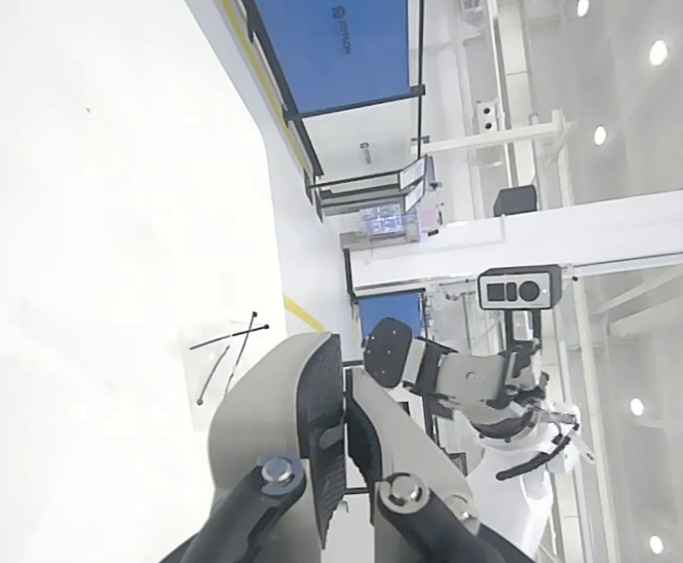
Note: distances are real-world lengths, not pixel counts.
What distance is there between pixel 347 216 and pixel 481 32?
1.924 metres

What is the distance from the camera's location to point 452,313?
4.537 meters

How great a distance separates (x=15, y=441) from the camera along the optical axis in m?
0.212

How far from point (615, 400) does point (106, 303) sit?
4.788 metres

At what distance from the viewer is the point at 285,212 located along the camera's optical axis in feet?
10.624

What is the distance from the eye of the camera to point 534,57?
4.652 meters

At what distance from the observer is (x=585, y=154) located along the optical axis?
4331 mm

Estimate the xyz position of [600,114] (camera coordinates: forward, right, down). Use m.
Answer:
(4.163, 2.143, -1.359)

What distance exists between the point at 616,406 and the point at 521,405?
4572 mm

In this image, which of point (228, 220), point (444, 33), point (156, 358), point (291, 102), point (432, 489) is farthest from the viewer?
point (444, 33)

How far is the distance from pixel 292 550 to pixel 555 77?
5293 millimetres

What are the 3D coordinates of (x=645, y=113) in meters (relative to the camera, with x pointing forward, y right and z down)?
(3.662, 2.220, -1.210)

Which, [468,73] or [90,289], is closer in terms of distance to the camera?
[90,289]

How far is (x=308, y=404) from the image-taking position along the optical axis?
0.342 ft

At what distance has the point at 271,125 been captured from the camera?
3.142 metres

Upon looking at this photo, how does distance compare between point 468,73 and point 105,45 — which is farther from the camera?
point 468,73

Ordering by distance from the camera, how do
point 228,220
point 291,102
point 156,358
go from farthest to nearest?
point 291,102, point 228,220, point 156,358

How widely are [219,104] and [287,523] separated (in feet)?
1.858

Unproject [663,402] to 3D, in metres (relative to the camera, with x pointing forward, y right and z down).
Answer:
(3.612, 2.576, 0.951)

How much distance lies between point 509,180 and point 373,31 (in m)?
2.281

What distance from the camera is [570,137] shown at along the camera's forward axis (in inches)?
176.95

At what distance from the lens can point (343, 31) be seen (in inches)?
111.37

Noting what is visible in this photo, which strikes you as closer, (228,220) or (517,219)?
(228,220)
